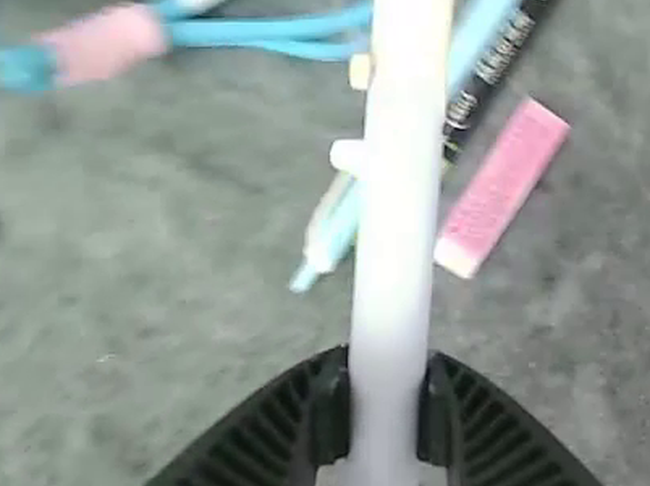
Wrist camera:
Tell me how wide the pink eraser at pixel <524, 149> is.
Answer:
1.7 centimeters
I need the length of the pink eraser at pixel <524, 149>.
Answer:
5.8 centimeters
